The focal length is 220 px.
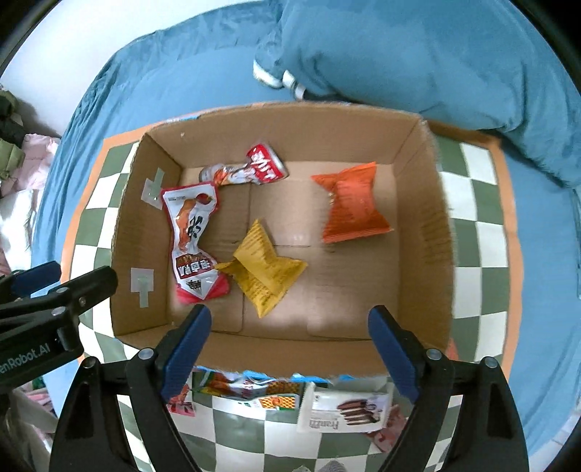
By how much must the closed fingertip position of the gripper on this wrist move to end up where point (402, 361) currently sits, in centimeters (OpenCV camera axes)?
(4.2, 0.7, -6.0)

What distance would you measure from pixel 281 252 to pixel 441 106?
29.9cm

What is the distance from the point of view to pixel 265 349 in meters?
0.22

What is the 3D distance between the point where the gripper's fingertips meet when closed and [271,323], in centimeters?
15.6

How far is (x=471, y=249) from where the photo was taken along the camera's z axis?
10.30 inches

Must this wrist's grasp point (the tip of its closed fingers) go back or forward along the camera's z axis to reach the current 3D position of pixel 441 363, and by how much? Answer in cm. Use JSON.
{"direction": "back", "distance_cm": 6.8}

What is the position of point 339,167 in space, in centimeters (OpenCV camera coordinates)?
(7.0, -11.0, 29.3)

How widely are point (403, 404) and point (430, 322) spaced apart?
0.16 m

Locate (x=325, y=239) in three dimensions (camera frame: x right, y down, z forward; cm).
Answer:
(4.3, -0.9, 25.9)

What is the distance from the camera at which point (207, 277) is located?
0.892 feet

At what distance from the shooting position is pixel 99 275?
98 mm

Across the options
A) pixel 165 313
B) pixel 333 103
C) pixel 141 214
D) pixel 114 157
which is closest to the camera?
pixel 333 103

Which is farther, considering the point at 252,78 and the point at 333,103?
the point at 252,78

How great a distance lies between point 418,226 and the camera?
0.731 ft

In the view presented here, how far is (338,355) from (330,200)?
18.9 cm

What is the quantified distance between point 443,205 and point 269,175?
213 mm

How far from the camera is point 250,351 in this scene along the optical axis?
0.21 meters

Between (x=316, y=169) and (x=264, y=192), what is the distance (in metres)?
0.08

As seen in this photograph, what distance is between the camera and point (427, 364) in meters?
0.06

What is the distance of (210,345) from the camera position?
0.718 feet

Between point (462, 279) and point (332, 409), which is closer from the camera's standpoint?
point (332, 409)

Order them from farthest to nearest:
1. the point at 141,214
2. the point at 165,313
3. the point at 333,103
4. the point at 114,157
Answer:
the point at 114,157
the point at 165,313
the point at 141,214
the point at 333,103

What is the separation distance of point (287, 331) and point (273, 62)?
42.3 centimetres

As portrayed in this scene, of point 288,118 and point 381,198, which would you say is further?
point 381,198

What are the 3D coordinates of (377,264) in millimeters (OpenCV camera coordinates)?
(113, 23, 271)

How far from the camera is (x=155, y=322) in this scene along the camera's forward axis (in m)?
0.25

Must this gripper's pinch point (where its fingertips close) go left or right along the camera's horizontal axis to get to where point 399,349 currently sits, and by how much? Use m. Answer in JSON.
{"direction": "right", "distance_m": 0.042}
